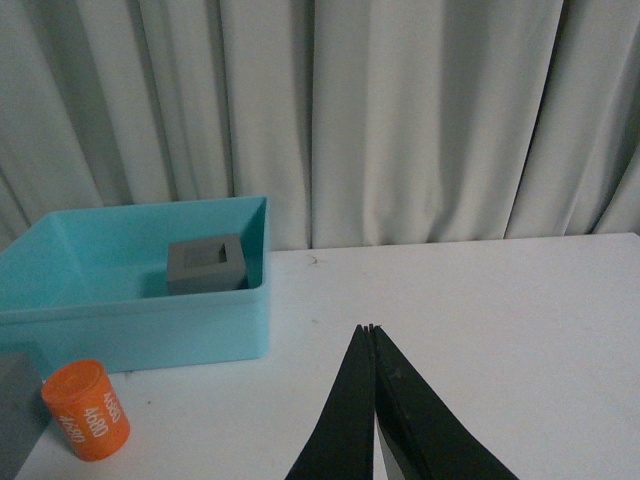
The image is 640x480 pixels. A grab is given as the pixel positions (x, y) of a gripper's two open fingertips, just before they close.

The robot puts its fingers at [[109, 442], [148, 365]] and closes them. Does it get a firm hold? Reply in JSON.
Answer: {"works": false, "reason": "slips"}

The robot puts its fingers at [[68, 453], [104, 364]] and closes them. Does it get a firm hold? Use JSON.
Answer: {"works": true}

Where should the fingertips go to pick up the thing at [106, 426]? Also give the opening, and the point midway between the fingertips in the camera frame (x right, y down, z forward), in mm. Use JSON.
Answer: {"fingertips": [[41, 429], [125, 381]], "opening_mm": 68, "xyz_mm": [-202, 137, 340]}

